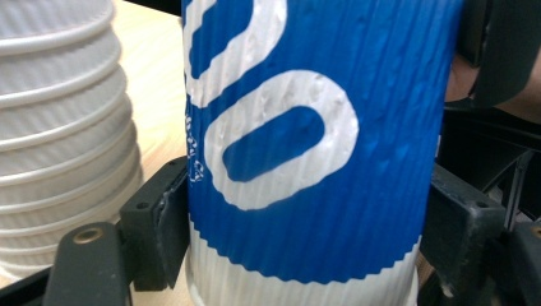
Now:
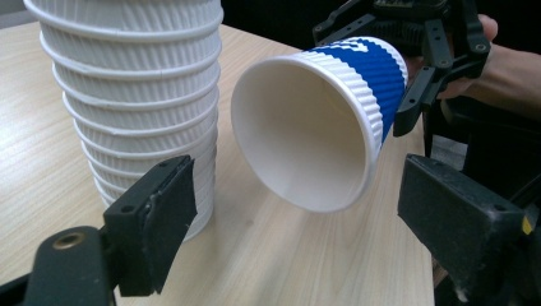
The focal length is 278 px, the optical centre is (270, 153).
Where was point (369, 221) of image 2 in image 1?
hidden
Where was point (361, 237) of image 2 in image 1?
hidden
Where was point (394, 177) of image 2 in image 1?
hidden
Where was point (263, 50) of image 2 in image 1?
hidden
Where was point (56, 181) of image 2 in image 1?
out of view
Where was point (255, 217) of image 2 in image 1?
hidden
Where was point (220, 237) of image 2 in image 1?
hidden
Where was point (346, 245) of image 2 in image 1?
hidden
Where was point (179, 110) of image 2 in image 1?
[41, 110]
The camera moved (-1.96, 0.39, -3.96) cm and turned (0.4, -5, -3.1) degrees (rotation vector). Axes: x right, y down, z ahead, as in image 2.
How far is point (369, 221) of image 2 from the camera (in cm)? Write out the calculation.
In image 1: hidden, so can't triangulate
Depth ≈ 25.1 cm
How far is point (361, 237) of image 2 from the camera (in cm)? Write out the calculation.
In image 1: hidden, so can't triangulate
Depth ≈ 23.7 cm
